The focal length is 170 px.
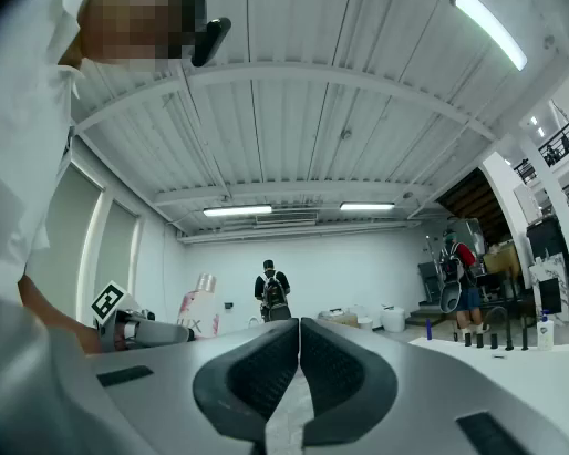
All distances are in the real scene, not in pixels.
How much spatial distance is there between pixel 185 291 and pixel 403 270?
5619 millimetres

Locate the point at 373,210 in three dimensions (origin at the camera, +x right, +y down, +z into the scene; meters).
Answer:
(2.259, -0.442, 3.910)

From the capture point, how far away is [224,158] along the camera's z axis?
221.6 centimetres

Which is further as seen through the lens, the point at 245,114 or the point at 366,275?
the point at 366,275

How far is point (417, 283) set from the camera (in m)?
3.679

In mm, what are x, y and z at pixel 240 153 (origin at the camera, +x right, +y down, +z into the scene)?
(-598, -998, 2158)

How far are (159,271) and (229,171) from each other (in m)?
2.413

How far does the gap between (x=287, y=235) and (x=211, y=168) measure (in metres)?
2.400

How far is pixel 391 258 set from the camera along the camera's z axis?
3.972m

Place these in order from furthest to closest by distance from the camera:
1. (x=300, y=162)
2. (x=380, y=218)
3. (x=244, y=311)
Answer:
1. (x=380, y=218)
2. (x=244, y=311)
3. (x=300, y=162)

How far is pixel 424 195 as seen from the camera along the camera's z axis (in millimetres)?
2930

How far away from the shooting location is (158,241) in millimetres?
2996

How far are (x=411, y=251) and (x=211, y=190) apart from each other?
5218mm

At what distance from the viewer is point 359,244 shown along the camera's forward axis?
4124 millimetres

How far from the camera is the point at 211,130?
1.783 meters

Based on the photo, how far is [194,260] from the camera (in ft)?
12.645

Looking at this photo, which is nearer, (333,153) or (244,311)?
(333,153)

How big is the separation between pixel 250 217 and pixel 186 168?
170.8 cm

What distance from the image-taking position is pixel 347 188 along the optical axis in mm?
2763

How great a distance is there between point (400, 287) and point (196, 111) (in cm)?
525.5

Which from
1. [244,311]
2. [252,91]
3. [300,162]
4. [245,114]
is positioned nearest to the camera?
[252,91]

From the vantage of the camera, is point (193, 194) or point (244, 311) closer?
point (193, 194)

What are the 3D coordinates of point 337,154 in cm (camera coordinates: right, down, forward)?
(74.2, -106.6, 224.9)
